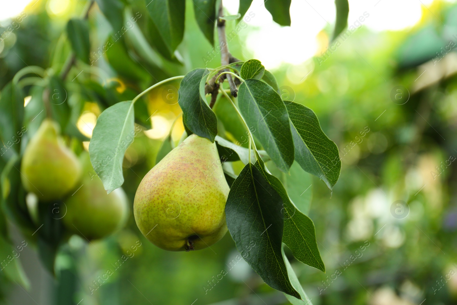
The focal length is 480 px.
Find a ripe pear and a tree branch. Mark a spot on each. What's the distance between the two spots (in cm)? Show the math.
Ripe pear: at (184, 198), depth ≈ 33.2 cm
Tree branch: at (225, 50), depth ≈ 38.3 cm
Gap across the image ≈ 11.6 cm
Depth gap = 38.3 - 33.2 = 5.1 cm
Distance = √(gap across the image² + depth gap²) = √(11.6² + 5.1²) = 12.7 cm
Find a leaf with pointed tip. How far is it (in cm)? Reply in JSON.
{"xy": [258, 227], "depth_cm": 32.9}
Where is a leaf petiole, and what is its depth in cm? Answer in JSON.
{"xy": [155, 86], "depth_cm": 39.3}
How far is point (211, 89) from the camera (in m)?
0.373
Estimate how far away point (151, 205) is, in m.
0.334
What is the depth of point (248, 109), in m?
0.334
